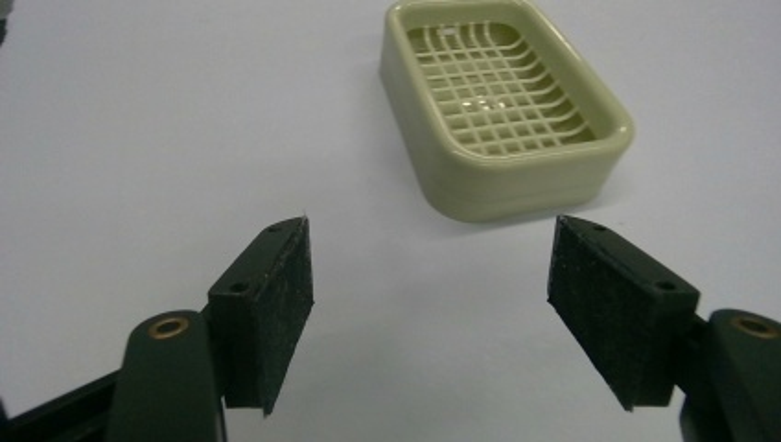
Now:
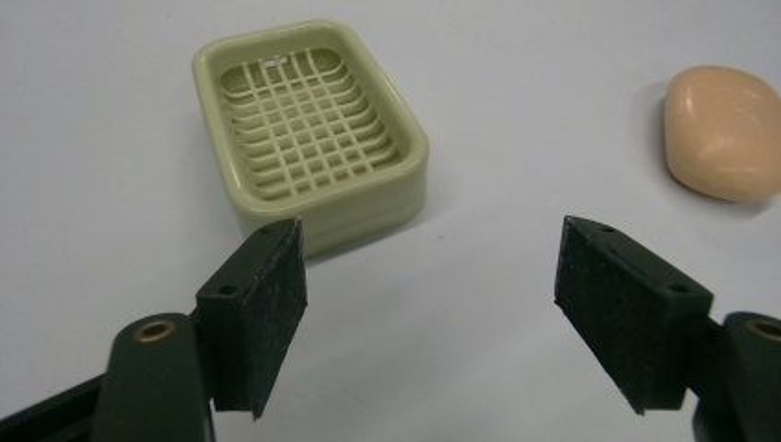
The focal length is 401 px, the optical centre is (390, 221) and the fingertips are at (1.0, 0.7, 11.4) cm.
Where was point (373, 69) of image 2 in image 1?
[563, 46]
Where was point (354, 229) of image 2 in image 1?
[537, 200]
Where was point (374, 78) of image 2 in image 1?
[565, 55]
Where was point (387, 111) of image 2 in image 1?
[580, 89]
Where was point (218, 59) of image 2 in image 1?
[409, 16]
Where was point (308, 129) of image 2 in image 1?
[492, 97]
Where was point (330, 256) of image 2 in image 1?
[504, 224]
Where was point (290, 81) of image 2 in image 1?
[468, 50]
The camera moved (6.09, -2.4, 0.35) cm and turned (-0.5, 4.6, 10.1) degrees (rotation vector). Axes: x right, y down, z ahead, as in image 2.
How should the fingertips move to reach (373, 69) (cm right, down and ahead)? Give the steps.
In image 1: (563, 46)
Lens distortion: small
Corrected for the turn = (563, 46) rotated by (0.5, -4.6, -10.1) degrees = (494, 22)
Shift in x = 494 − 373 = 121 px
Pixels from centre = 494 − 390 = 104 px
Depth = (focal length × move right − pixels from centre × move ahead) ÷ shift = (401 × 6.09 − 104 × 0.35) ÷ 121 = (2442.09 − 36.4) ÷ 121 = 2405.69 ÷ 121 = 19.9 cm
Right of the camera = (x − centre x) × depth ÷ focal length = (373 − 390) × 19.9 ÷ 401 = -0.8 cm
Down from the camera = (y − centre y) × depth ÷ focal length = (69 − 221) × 19.9 ÷ 401 = -7.5 cm
Offset = (right, down, depth) − fingertips = (-0.8, -7.5, 19.9) − (1.0, 0.7, 11.4) = (-1.8, -8.2, 8.5) cm
Is that point where the fingertips would close? no
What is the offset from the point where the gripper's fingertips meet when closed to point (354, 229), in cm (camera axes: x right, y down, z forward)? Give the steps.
In image 1: (537, 200)
Lens distortion: small
Corrected for the turn = (537, 200) rotated by (0.5, -4.6, -10.1) degrees = (496, 175)
Shift in x = 496 − 354 = 142 px
Pixels from centre = 496 − 390 = 106 px
Depth = (focal length × move right − pixels from centre × move ahead) ÷ shift = (401 × 6.09 − 106 × 0.35) ÷ 142 = (2442.09 − 37.1) ÷ 142 = 2404.99 ÷ 142 = 16.9 cm
Right of the camera = (x − centre x) × depth ÷ focal length = (354 − 390) × 16.9 ÷ 401 = -1.5 cm
Down from the camera = (y − centre y) × depth ÷ focal length = (229 − 221) × 16.9 ÷ 401 = 0.3 cm
Offset = (right, down, depth) − fingertips = (-1.5, 0.3, 16.9) − (1.0, 0.7, 11.4) = (-2.5, -0.4, 5.5) cm
Is that point where the fingertips would close? no
